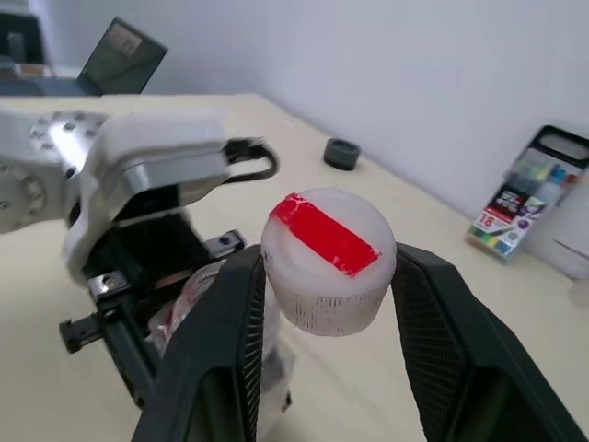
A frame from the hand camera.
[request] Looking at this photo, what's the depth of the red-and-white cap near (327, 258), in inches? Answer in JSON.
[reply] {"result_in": 3.4}
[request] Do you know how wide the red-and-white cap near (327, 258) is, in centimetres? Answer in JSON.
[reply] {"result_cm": 3.1}
